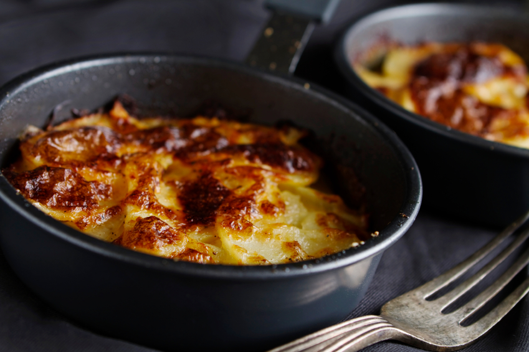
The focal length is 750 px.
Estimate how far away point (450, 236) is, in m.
0.303
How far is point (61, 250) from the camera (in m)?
0.205
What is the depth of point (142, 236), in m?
0.226
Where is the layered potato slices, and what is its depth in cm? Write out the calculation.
Pixel: (184, 189)
Edges: (2, 171), (364, 218)
Apparent size = sqrt((364 - 2)^2 + (218 - 171)^2) = 365 px
True size: about 12.5 cm
Depth = focal length * true size / apparent size = 750 * 12.5 / 365 = 25.7 cm
